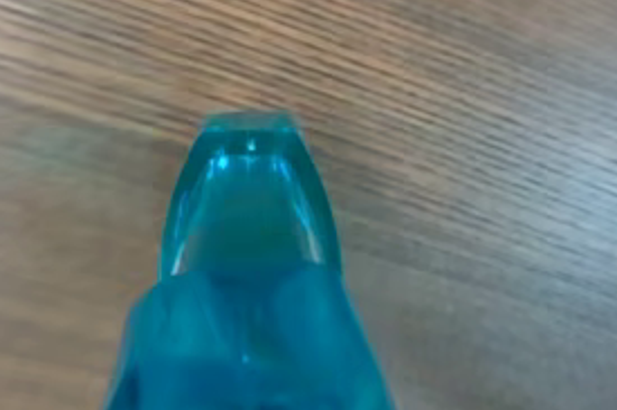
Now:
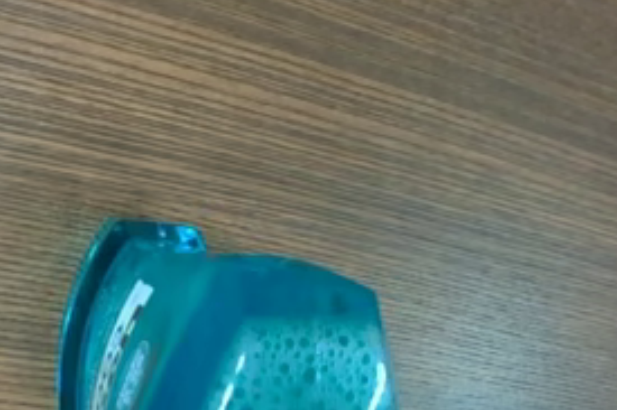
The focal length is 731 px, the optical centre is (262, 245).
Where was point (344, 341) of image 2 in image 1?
moved
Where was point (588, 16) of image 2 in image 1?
out of view
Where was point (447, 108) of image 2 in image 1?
out of view
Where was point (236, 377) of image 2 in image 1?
moved
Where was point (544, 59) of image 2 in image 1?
out of view
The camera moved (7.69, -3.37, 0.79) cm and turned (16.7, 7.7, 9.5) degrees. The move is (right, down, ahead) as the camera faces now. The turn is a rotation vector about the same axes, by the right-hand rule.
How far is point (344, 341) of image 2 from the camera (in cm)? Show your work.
In image 1: it moved, so can't triangulate
Estimated depth ≈ 9.9 cm
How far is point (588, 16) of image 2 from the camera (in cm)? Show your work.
In image 1: out of view, so can't triangulate
Estimated depth ≈ 25.3 cm
